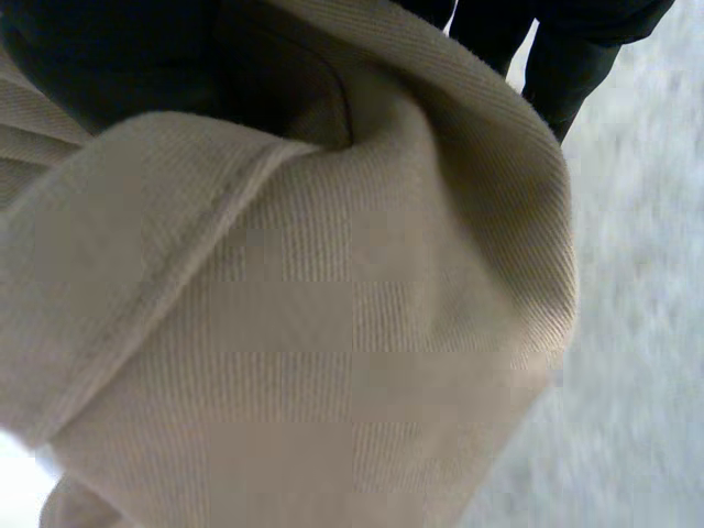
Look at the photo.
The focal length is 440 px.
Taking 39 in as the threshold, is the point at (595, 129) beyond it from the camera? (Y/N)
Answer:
N
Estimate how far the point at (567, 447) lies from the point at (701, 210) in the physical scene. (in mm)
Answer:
343 mm
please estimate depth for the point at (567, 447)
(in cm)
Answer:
46.0 cm
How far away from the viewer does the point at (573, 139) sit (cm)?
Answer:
54.4 cm
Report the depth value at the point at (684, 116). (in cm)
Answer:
56.6 cm
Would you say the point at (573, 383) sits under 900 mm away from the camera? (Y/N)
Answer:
Y
